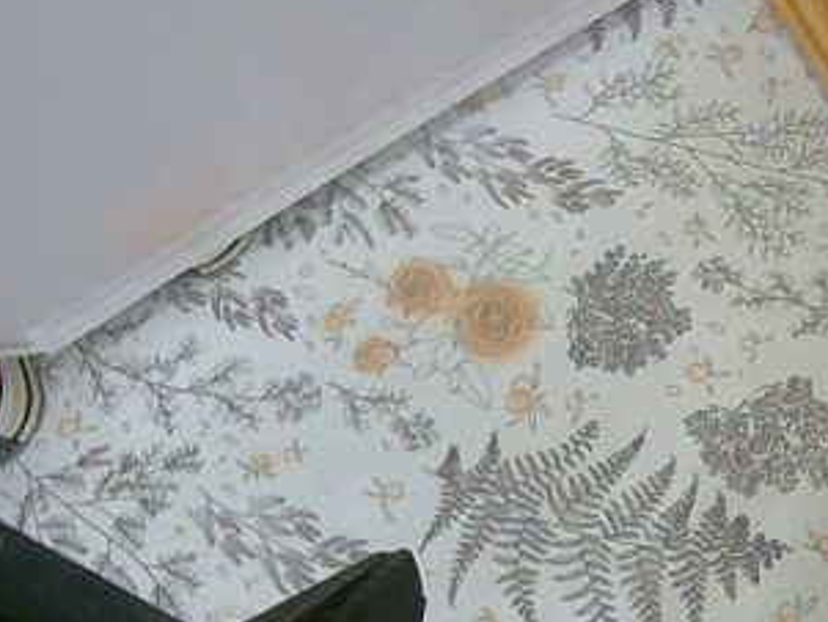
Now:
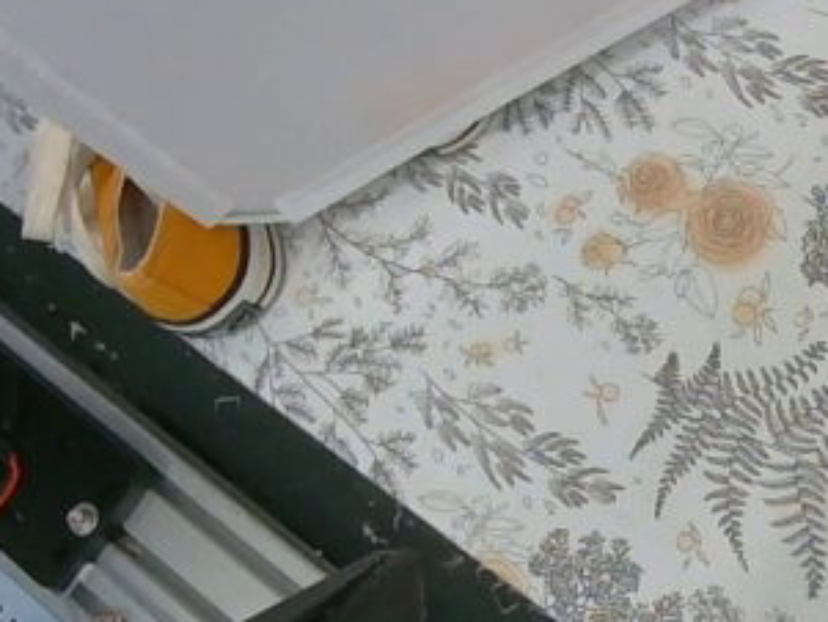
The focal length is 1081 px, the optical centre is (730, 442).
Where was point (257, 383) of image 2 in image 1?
[20, 520]
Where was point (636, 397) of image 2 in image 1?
[421, 492]
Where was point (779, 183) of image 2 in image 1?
[541, 276]
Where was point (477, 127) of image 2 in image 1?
[238, 245]
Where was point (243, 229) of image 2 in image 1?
out of view
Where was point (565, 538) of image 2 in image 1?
out of view
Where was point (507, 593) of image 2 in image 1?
out of view
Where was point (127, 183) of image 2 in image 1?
out of view
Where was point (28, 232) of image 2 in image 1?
out of view
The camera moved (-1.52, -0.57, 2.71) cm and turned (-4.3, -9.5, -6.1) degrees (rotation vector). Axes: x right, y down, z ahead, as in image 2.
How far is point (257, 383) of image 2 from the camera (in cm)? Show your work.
In image 1: (20, 520)
Lens distortion: too large to triangulate
Depth ~ 49.4 cm
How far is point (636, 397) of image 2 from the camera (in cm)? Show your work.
In image 1: (421, 492)
Lens distortion: small
With the camera's turn undone = (421, 492) rotated by (4.3, 9.5, 6.1) degrees = (608, 388)
Parallax in x = 608 - 636 = -28 px
Pixels from centre = 608 - 730 = -122 px
Depth = (focal length * move right - pixels from centre * move ahead) / parallax = (1081 * (-1.52) - (-122) * 2.71) / (-28) = (-1643.12 - (-330.62)) / (-28) = -1312.5 / (-28) = 46.9 cm
